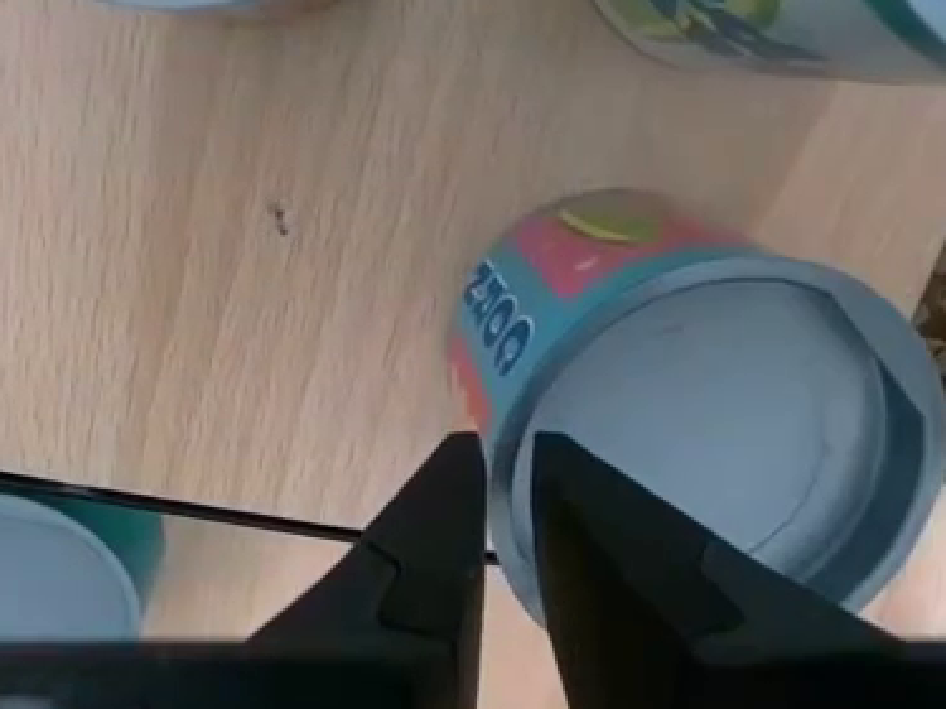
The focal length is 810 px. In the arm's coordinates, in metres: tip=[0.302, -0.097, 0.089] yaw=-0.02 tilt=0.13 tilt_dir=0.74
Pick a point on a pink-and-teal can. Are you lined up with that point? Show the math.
Pink-and-teal can: at (725, 412)
Spot straight below the gripper: (494, 484)
Offset right in the picture ~ 0.036 m
Offset up in the picture ~ 0.006 m
Picture right, in the arm's axes = (cos(yaw), sin(yaw)) = (cos(-0.02), sin(-0.02)) = (1.000, -0.020)
Picture up, in the arm's axes = (-sin(yaw), cos(yaw)) = (0.020, 1.000)
Move = offset right * picture right + offset up * picture up = 0.036 * (1.000, -0.020) + 0.006 * (0.020, 1.000) = (0.036, 0.005) m
New position = tip + move = (0.302, -0.097) + (0.036, 0.005) = (0.338, -0.092) m
Distance to move = sqrt(0.036**2 + 0.005**2) = 0.036 m
Lined up (within 0.02 m)? 0.036 >= 0.02, so no
